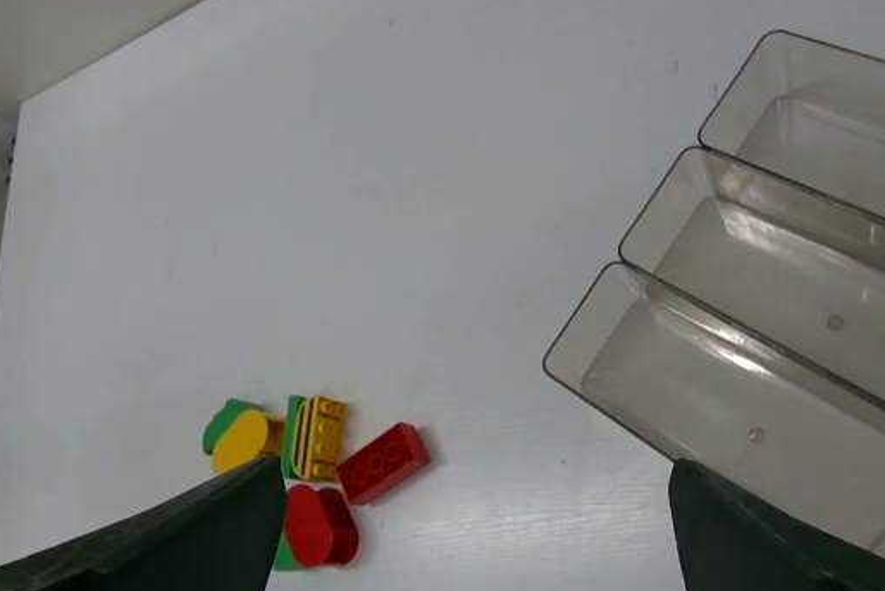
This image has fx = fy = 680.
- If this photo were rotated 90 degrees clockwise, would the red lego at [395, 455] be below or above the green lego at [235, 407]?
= below
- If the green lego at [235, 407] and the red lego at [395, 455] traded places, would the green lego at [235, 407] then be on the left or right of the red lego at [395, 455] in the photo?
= right
